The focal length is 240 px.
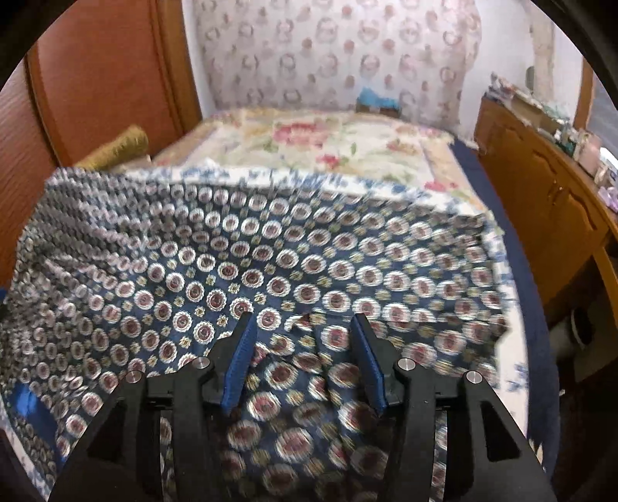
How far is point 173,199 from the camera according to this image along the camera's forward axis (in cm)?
22.2

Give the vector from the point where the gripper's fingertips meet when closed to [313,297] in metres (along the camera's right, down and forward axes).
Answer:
(0.005, -0.012, 0.014)

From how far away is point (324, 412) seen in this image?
3.97 inches

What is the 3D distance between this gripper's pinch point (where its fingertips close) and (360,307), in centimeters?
3.5

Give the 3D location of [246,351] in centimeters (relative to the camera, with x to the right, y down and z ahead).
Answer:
(-2.3, 3.9, 9.2)

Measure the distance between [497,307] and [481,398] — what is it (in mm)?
109

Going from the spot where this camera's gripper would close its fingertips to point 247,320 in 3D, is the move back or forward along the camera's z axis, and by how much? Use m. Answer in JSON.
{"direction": "back", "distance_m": 0.022}

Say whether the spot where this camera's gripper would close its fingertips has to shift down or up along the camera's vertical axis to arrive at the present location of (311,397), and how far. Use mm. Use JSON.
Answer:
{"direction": "down", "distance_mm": 36}

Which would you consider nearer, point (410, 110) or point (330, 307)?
point (330, 307)

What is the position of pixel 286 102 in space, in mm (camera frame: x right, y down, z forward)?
(-135, -1277, 1670)

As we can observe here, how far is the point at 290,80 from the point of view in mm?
1517

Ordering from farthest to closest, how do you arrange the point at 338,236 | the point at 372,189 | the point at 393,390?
1. the point at 372,189
2. the point at 338,236
3. the point at 393,390

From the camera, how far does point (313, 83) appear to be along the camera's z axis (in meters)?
1.508

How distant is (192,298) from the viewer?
144 millimetres

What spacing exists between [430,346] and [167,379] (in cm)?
12.9

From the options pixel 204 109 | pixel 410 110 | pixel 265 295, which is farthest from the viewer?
pixel 204 109

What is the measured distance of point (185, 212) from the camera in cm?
20.4

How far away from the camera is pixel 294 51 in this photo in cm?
131.4

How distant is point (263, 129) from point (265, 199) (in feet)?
3.283

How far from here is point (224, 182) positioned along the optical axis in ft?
0.769

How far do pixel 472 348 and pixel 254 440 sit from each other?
13.1cm

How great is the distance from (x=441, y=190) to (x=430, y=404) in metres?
0.778

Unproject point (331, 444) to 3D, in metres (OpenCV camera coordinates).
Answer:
(0.014, 0.091, 0.089)

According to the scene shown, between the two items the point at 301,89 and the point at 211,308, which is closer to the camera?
the point at 211,308

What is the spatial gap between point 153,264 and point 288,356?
0.129m

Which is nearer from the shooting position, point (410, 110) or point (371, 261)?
point (371, 261)

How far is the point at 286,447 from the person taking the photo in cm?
8.7
